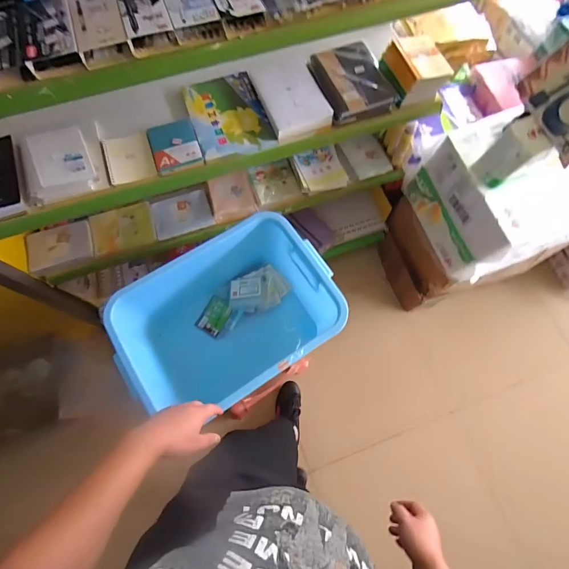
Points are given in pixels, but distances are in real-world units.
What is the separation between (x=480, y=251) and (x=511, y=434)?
1119 mm

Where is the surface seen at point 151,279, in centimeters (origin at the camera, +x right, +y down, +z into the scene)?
(-31.5, -1.2, 80.6)

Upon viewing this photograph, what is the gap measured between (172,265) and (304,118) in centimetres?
48.2

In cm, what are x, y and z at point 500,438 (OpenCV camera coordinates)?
(100.7, 71.7, 158.3)

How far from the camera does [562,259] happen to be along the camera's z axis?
1.51m

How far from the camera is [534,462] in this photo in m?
1.52

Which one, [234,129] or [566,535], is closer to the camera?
[234,129]

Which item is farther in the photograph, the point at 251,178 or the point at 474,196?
the point at 251,178

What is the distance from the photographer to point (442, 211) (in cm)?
104.0

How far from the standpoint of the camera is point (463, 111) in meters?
1.24

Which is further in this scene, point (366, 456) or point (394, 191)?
point (366, 456)

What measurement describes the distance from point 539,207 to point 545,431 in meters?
1.17

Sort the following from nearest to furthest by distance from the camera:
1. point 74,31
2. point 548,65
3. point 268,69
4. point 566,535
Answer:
1. point 74,31
2. point 548,65
3. point 268,69
4. point 566,535

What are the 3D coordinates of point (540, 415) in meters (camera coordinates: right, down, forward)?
(1.178, 0.604, 1.559)

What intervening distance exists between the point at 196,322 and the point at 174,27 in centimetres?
70.4

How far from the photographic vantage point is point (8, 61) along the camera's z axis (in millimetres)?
532

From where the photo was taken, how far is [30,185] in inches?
30.20

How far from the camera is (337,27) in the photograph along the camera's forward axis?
0.63 meters

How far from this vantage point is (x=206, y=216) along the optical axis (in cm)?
113.0

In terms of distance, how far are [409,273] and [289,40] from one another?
103.2 cm

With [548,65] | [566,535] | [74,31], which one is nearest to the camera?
[74,31]

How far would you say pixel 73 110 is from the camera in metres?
0.85

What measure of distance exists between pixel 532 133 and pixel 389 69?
37.9 cm
